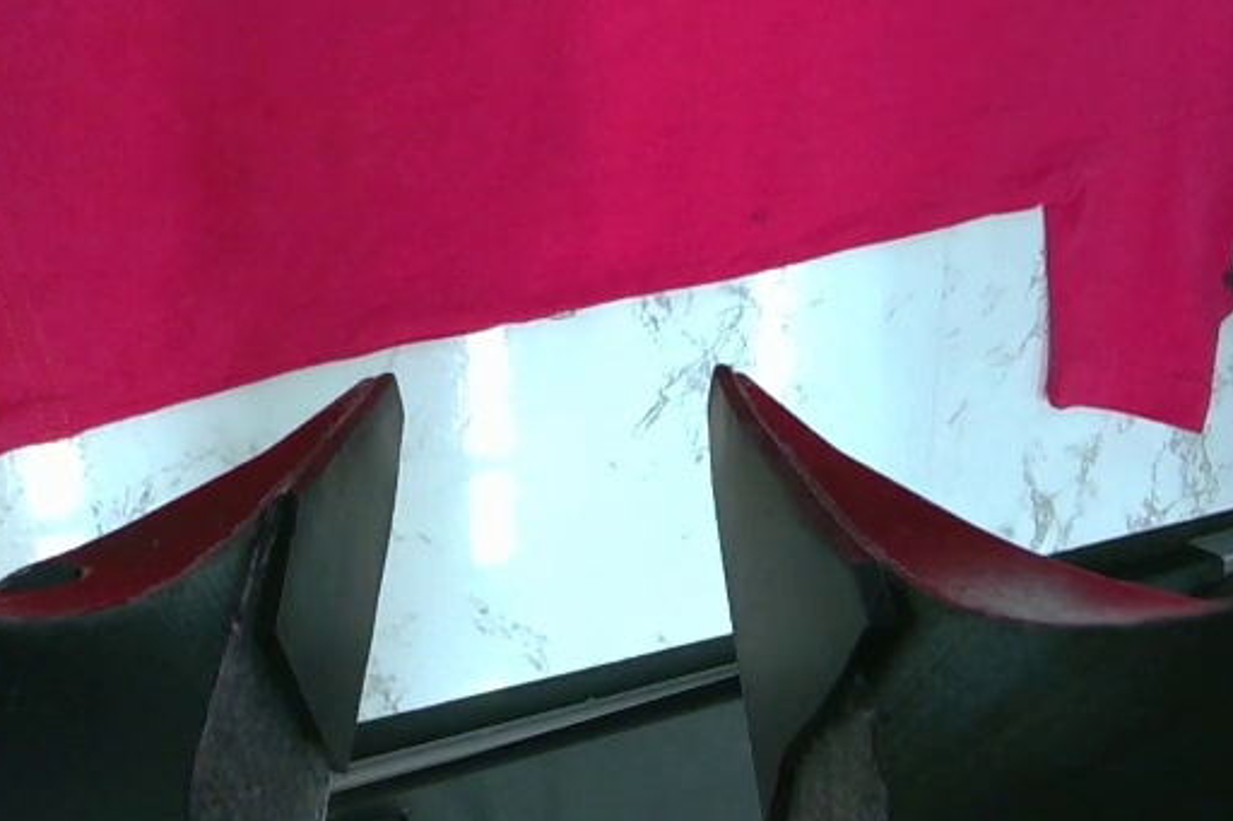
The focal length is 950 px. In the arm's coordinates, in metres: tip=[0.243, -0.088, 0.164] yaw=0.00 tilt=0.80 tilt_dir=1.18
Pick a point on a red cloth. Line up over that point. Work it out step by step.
Red cloth: at (287, 30)
Where the gripper would land: (368, 263)
Gap right in the picture: about -0.021 m
Gap up in the picture: about 0.070 m
Picture right, in the arm's axes = (cos(yaw), sin(yaw)) = (cos(0.00), sin(0.00)) = (1.000, 0.000)
Picture up, in the arm's axes = (-sin(yaw), cos(yaw)) = (0.000, 1.000)
Move = gap right * picture right + gap up * picture up = -0.021 * (1.000, 0.000) + 0.070 * (0.000, 1.000) = (-0.021, 0.070) m
New position = tip + move = (0.243, -0.088) + (-0.021, 0.070) = (0.222, -0.018) m
Distance to move = sqrt((-0.021)^2 + 0.070^2) = 0.073 m
Lined up to begin with (within 0.02 m)? 0.073 >= 0.02, so no
